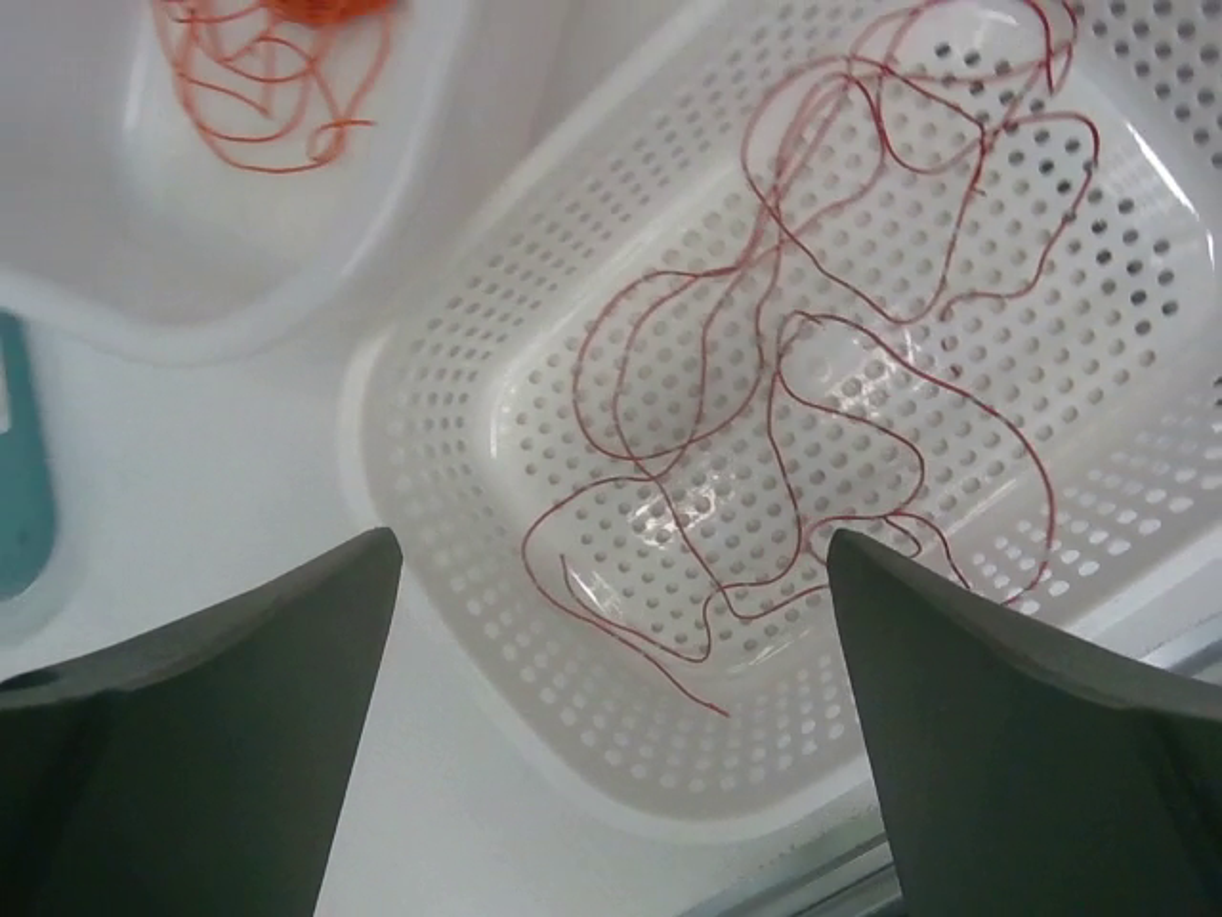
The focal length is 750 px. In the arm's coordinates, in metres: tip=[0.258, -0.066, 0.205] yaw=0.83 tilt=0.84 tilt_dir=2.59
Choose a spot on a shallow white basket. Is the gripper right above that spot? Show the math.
Shallow white basket: at (1100, 362)
Where the gripper would land: (703, 481)
Offset right in the picture ~ 0.162 m
Offset up in the picture ~ 0.051 m
Picture right, in the arm's axes = (cos(yaw), sin(yaw)) = (cos(0.83), sin(0.83)) = (0.675, 0.738)
Picture up, in the arm's axes = (-sin(yaw), cos(yaw)) = (-0.738, 0.675)
Move = offset right * picture right + offset up * picture up = 0.162 * (0.675, 0.738) + 0.051 * (-0.738, 0.675) = (0.072, 0.154) m
New position = tip + move = (0.258, -0.066) + (0.072, 0.154) = (0.330, 0.088) m
Length of the move = sqrt(0.072**2 + 0.154**2) = 0.170 m
Lined up (within 0.02 m)? 0.170 >= 0.02, so no
